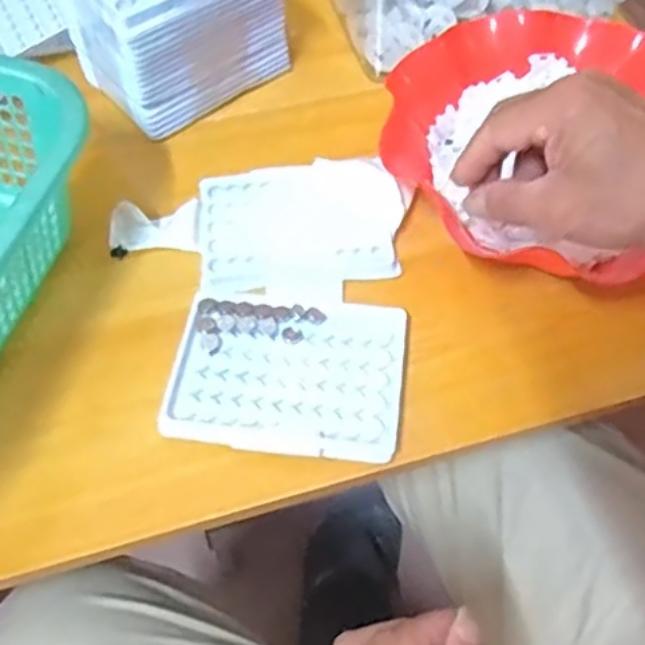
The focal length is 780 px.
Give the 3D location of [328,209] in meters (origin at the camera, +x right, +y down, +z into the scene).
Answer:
(0.004, -0.076, 0.526)

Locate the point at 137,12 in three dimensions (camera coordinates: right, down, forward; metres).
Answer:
(-0.118, -0.197, 0.495)

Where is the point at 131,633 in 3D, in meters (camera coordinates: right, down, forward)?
(-0.109, 0.178, 0.453)

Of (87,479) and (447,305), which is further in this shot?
(447,305)

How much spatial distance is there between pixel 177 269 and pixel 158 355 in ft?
0.20

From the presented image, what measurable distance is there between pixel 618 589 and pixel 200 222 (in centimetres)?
34.8

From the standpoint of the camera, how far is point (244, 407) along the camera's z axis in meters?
0.44

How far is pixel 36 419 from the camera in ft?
1.51

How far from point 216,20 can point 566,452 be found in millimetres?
374

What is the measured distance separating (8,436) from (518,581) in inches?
12.80

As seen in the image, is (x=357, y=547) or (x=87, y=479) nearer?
(x=87, y=479)

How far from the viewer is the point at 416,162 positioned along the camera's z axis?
513 mm

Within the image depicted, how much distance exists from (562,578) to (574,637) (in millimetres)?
34

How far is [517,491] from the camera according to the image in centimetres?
51.9

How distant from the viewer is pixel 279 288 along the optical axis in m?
0.49

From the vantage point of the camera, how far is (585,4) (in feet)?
2.07

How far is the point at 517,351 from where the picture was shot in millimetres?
479

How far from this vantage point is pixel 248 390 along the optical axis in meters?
0.45

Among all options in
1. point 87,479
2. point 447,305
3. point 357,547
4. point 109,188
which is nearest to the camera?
point 87,479

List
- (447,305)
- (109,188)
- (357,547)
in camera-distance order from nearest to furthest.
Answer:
(447,305)
(109,188)
(357,547)

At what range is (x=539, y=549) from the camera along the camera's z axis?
502mm

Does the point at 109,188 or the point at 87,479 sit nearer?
the point at 87,479

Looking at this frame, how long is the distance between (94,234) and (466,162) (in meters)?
0.26
